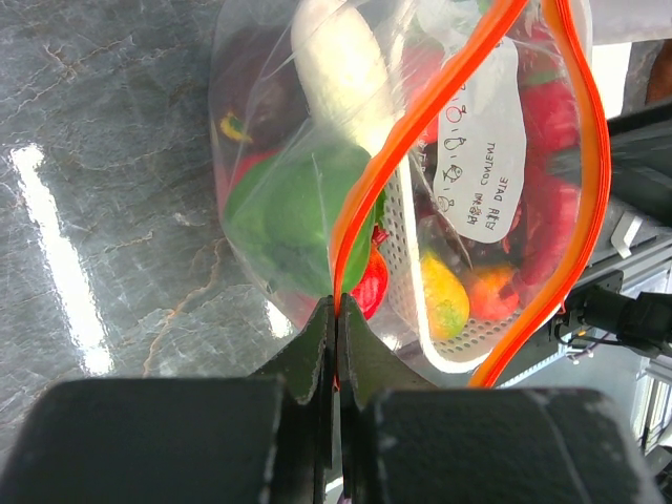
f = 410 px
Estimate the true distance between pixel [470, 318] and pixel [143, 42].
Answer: ~37.8 cm
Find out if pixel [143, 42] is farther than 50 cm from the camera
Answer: no
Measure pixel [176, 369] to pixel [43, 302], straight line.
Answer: ~11.2 cm
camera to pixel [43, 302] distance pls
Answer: ~28.4 cm
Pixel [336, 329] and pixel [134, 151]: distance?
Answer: ~24.5 cm
